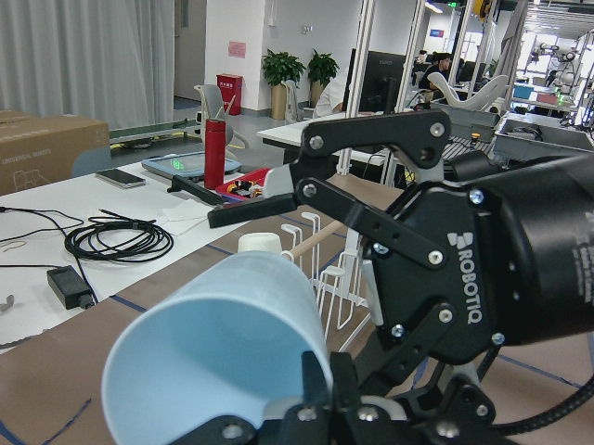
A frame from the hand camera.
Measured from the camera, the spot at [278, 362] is 7.9 inches away.
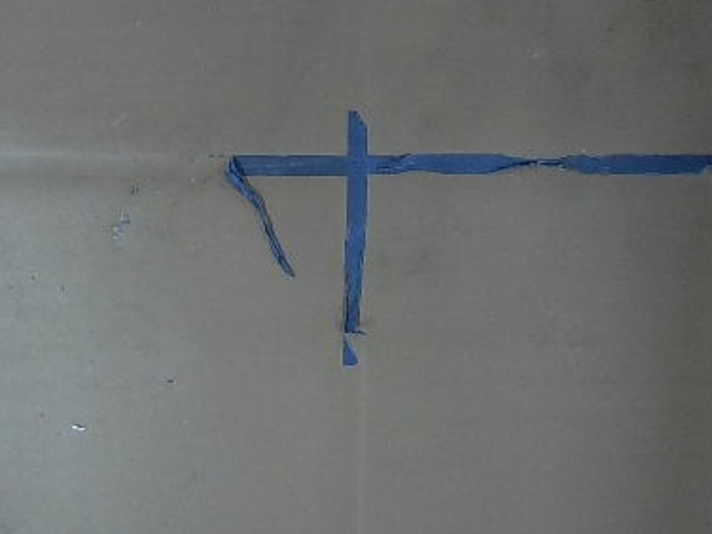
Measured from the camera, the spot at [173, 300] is 17.3 inches away.
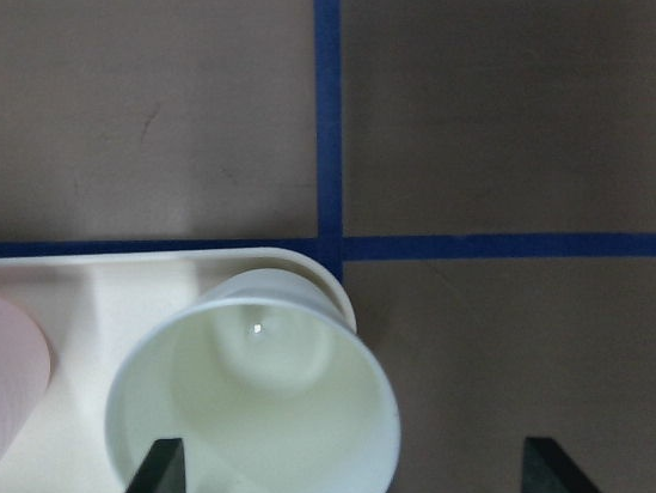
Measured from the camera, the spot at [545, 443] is 5.5 inches away.
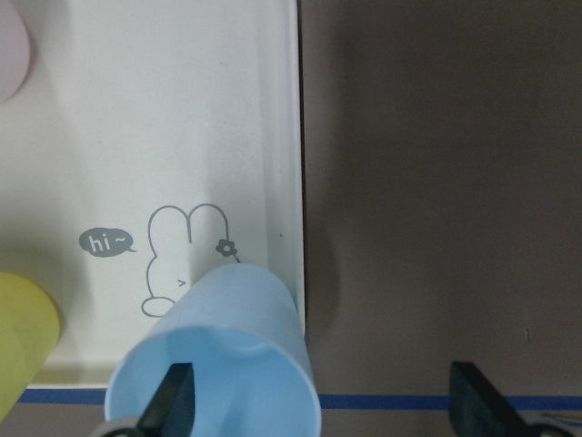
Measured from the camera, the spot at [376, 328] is 9.3 inches away.
